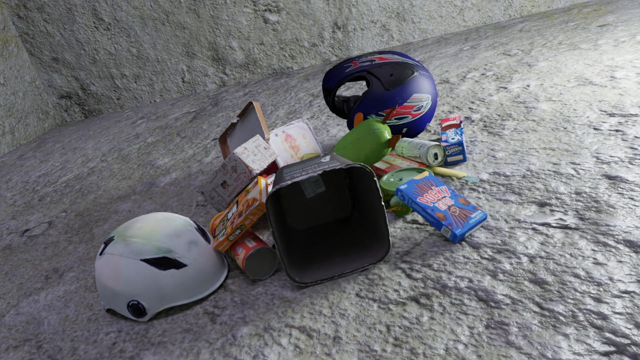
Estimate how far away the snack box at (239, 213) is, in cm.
87.8
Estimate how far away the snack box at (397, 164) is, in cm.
114.7
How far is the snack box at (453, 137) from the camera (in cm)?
119.2
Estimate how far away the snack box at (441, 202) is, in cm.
87.5
